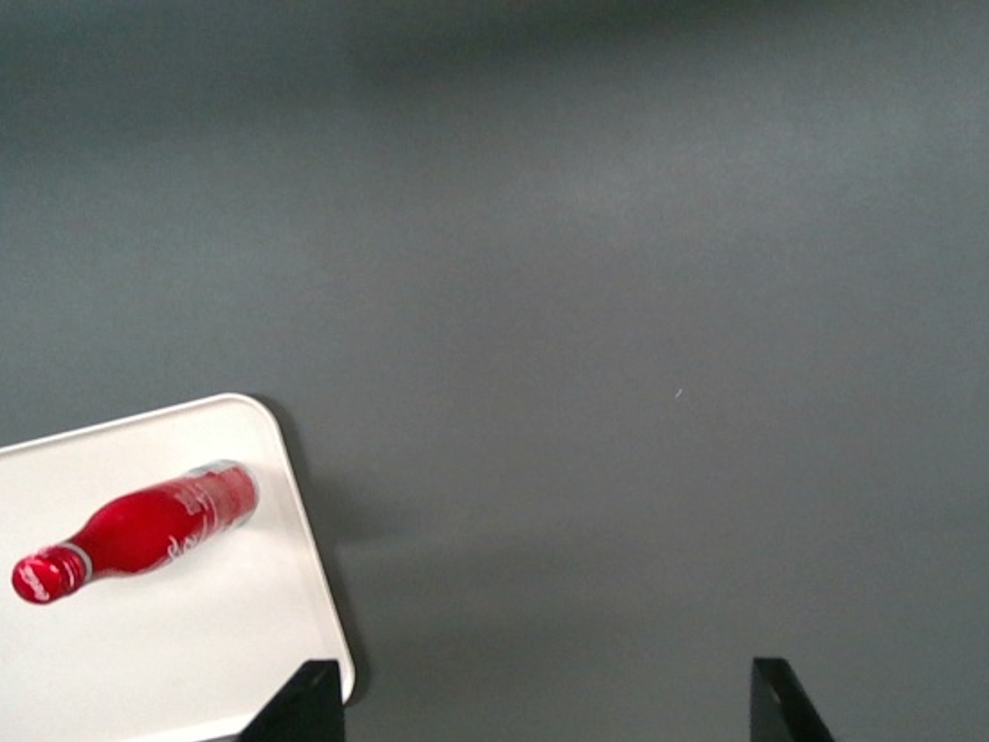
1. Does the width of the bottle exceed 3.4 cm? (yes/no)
Yes.
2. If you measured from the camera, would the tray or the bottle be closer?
The bottle.
